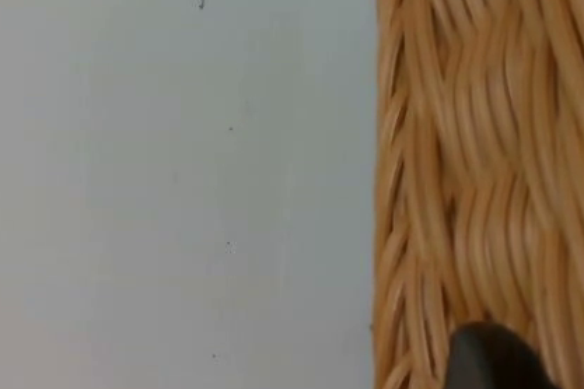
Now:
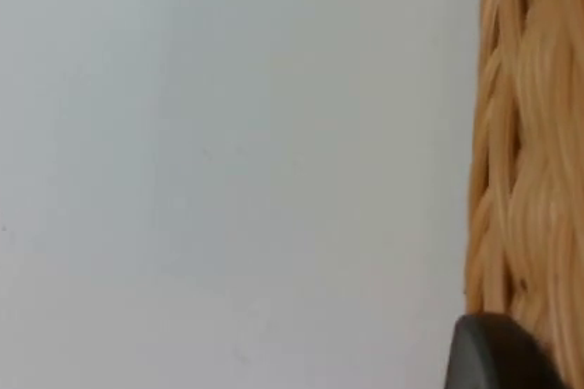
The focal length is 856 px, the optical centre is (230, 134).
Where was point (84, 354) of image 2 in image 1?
out of view
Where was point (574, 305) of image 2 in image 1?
moved
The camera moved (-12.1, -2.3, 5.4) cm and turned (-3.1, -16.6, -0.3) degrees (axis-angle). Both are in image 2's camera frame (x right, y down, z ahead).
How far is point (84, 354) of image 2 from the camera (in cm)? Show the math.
In image 1: out of view, so can't triangulate
Estimated depth ≈ 16.1 cm
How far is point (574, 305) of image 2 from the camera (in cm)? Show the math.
In image 1: it moved, so can't triangulate
Estimated depth ≈ 10.5 cm
